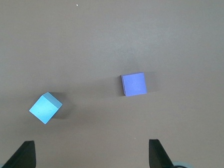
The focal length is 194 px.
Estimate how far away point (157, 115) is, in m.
0.61
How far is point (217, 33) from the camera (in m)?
0.60
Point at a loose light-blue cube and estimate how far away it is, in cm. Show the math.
Pixel: (45, 108)
Opposite edges: (37, 117), (54, 97)
Size in pixels = sqrt((54 - 37)^2 + (117 - 97)^2) = 26 px
Actual size: about 7.6 cm
Distance from the camera = focal length * actual size / size in pixels = 194 * 7.6 / 26 = 56.7 cm
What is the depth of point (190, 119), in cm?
61.1
